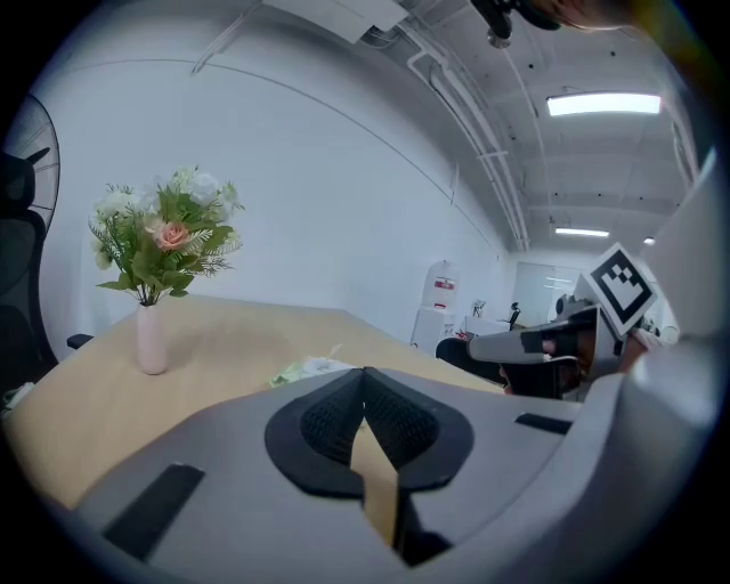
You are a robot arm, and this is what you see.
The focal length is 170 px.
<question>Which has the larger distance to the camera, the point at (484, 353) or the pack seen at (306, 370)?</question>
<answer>pack seen at (306, 370)</answer>
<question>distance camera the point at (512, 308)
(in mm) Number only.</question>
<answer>2882</answer>
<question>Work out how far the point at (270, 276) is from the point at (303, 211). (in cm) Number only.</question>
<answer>41.1</answer>
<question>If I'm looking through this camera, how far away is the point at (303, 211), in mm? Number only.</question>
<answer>908</answer>
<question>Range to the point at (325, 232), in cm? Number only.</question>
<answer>100.6</answer>
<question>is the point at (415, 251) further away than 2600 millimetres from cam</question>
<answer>No</answer>
